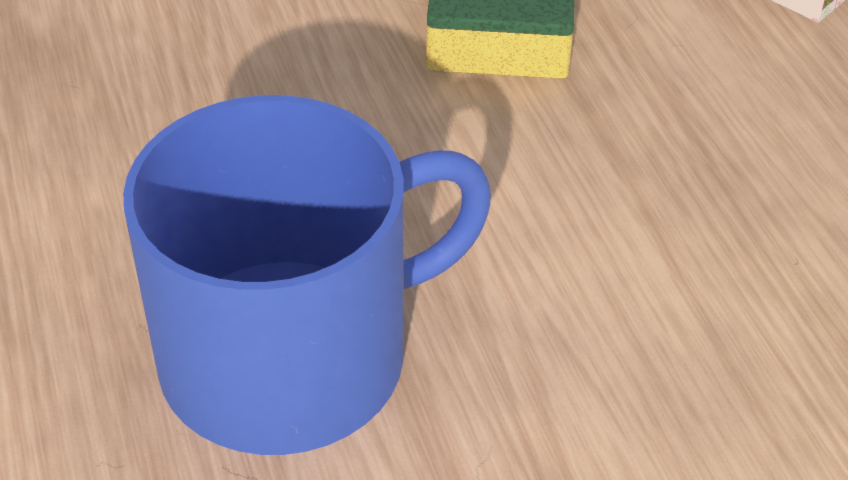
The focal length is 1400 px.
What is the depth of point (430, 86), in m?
0.59
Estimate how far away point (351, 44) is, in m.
0.61
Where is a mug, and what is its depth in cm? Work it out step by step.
Pixel: (275, 224)
Edge pixels: (214, 442), (340, 108)
Size in pixels = √((340 - 214)² + (442 - 108)²) = 357 px
True size ≈ 11.8 cm
Depth = focal length × true size / size in pixels = 1400 × 11.8 / 357 = 46.3 cm
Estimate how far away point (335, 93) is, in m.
0.59
